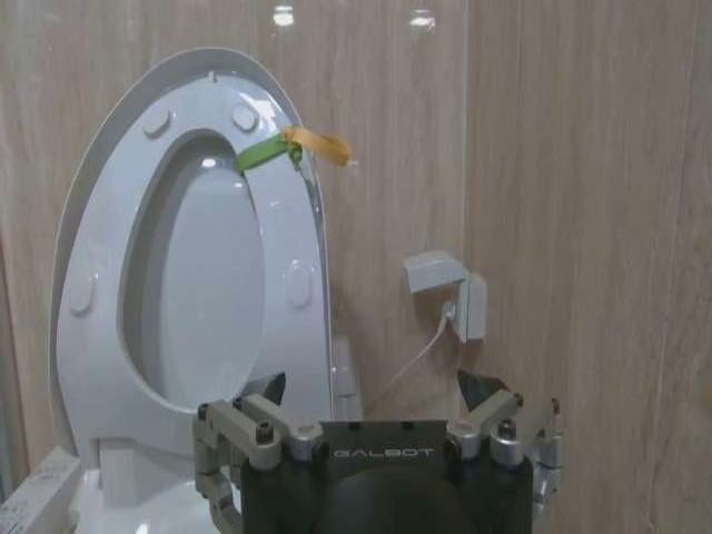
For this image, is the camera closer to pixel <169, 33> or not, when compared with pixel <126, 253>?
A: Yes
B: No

B

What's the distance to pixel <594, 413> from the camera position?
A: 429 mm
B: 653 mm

A

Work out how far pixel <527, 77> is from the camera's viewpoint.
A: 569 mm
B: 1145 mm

A

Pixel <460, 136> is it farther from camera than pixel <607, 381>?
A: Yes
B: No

A

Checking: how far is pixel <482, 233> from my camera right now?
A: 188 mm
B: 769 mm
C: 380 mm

B

